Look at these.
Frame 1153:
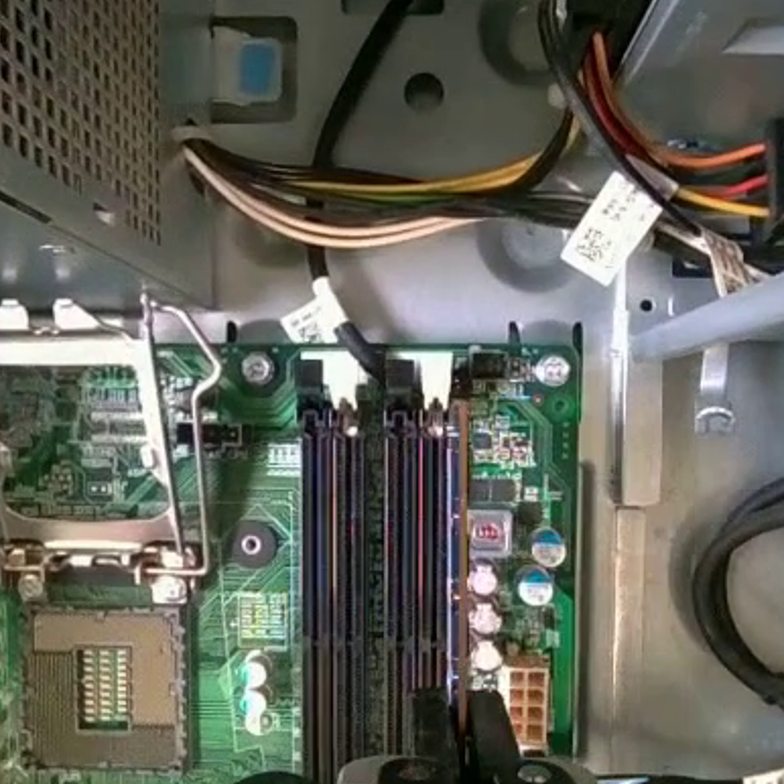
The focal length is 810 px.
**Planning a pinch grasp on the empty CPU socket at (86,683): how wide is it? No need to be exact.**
4cm.

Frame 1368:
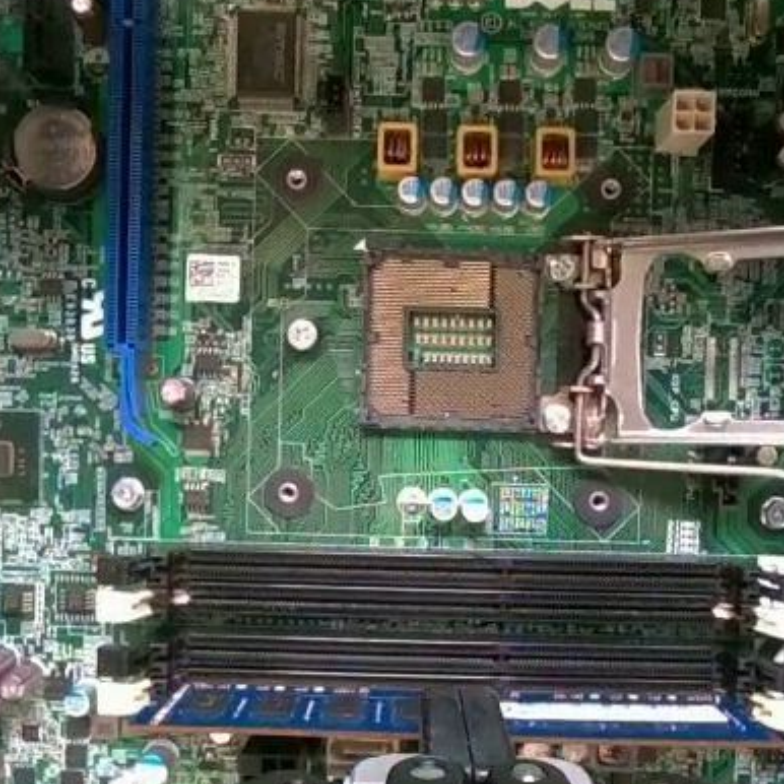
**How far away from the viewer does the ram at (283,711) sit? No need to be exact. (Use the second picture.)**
18cm.

